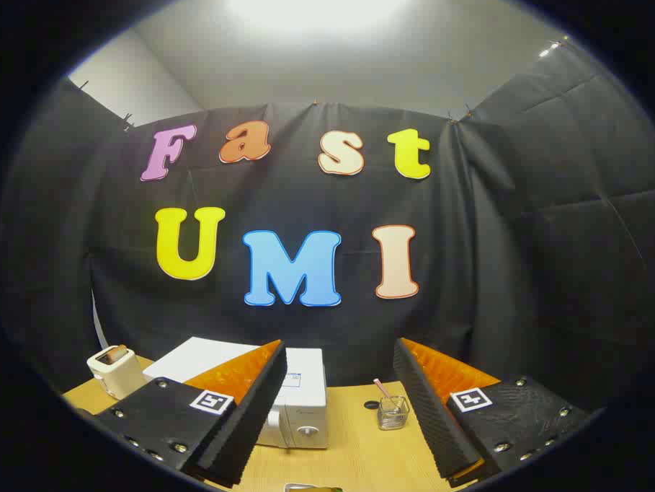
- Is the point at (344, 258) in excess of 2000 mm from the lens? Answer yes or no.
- No.
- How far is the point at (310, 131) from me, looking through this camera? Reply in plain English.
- The scene depth at the point at (310, 131) is 860 mm.
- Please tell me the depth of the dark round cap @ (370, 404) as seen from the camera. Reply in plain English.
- The dark round cap @ (370, 404) is at a depth of 594 mm.
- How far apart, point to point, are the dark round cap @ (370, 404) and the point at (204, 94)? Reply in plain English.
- As the crow flies, the dark round cap @ (370, 404) to the point at (204, 94) is 2982 mm.
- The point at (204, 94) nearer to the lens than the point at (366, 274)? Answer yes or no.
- No.
